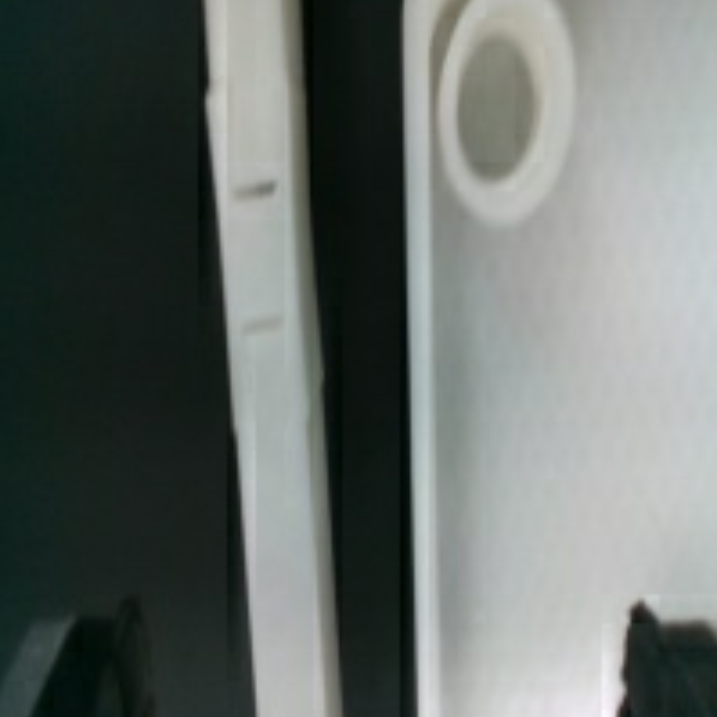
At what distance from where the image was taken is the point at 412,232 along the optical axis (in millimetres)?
152

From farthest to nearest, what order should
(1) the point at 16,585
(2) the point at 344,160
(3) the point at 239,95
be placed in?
1. (1) the point at 16,585
2. (2) the point at 344,160
3. (3) the point at 239,95

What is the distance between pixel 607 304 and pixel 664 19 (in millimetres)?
48

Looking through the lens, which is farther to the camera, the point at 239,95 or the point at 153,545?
the point at 153,545

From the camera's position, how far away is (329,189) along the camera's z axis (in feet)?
0.586

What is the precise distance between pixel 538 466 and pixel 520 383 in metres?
0.016

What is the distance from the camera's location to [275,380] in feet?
0.513

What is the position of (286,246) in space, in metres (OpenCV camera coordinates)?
(-0.019, -0.017, 0.153)

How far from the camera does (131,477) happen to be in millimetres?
192

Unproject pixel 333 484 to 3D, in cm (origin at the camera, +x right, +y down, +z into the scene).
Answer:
(-0.8, 2.3, 18.8)

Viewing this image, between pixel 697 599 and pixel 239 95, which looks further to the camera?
pixel 697 599

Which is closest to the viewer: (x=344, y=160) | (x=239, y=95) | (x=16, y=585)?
(x=239, y=95)

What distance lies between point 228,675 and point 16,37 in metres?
0.136

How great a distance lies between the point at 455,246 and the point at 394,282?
0.020m

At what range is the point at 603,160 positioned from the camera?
0.170 meters

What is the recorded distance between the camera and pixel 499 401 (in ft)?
0.588

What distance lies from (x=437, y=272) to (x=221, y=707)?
111mm

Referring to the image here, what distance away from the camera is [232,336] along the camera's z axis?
0.155 m

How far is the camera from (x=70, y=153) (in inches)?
7.18

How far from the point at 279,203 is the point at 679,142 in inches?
4.58

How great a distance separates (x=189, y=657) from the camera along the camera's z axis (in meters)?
0.196

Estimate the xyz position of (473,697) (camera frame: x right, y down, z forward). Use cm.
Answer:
(3.8, 6.3, 18.9)

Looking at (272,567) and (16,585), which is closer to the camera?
(272,567)
